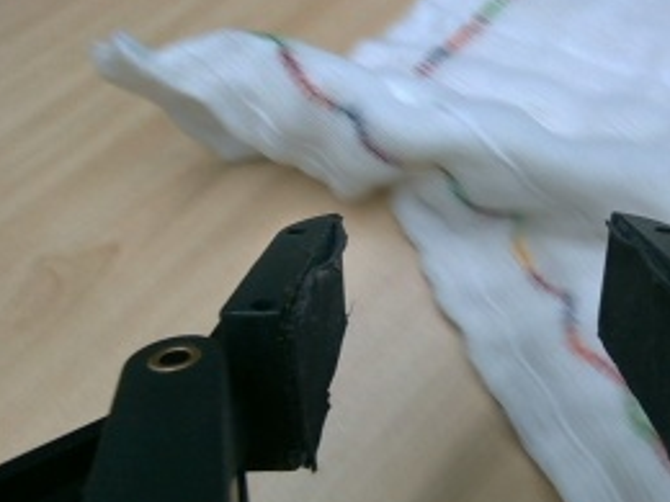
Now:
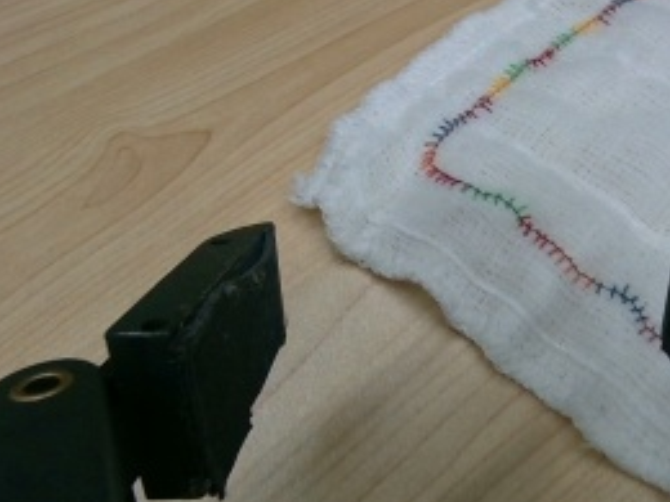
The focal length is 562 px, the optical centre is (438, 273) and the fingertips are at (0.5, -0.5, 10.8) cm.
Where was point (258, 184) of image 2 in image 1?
[158, 288]
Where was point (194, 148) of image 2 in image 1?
[104, 262]
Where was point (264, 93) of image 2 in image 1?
[161, 202]
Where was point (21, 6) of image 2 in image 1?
out of view
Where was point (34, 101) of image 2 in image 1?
out of view
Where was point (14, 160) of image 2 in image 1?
out of view
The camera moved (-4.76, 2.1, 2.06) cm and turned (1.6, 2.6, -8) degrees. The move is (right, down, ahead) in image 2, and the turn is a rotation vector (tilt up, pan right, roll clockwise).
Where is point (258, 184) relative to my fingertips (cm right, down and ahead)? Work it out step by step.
Same point in image 1: (158, 288)
Lens distortion: small
Corrected for the turn = (158, 288) rotated by (-1.6, -2.6, 8) degrees = (125, 262)
Parallax in x = 125 - 258 = -133 px
Pixels from centre = 125 - 438 = -313 px
Depth = (focal length * move right - pixels from centre * move ahead) / parallax = (562 * (-4.76) - (-313) * 2.06) / (-133) = (-2675.12 - (-644.78)) / (-133) = -2030.34 / (-133) = 15.3 cm
Right of the camera = (x - centre x) * depth / focal length = (258 - 438) * 15.3 / 562 = -4.9 cm
Down from the camera = (y - centre y) * depth / focal length = (184 - 273) * 15.3 / 562 = -2.4 cm
From the fingertips = (right, down, depth) - fingertips = (-4.9, -2.4, 15.3) - (0.5, -0.5, 10.8) = (-5.4, -1.9, 4.5) cm
If I closed now, would that point be between the fingertips? no
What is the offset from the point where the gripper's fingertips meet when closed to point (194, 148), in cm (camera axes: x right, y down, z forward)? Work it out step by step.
Same point in image 1: (104, 262)
Lens distortion: small
Corrected for the turn = (104, 262) rotated by (-1.6, -2.6, 8) degrees = (73, 228)
Parallax in x = 73 - 194 = -121 px
Pixels from centre = 73 - 438 = -365 px
Depth = (focal length * move right - pixels from centre * move ahead) / parallax = (562 * (-4.76) - (-365) * 2.06) / (-121) = (-2675.12 - (-751.9)) / (-121) = -1923.22 / (-121) = 15.9 cm
Right of the camera = (x - centre x) * depth / focal length = (194 - 438) * 15.9 / 562 = -6.9 cm
Down from the camera = (y - centre y) * depth / focal length = (148 - 273) * 15.9 / 562 = -3.5 cm
From the fingertips = (right, down, depth) - fingertips = (-6.9, -3.5, 15.9) - (0.5, -0.5, 10.8) = (-7.4, -3.0, 5.1) cm
If I closed now, would that point be between the fingertips? no
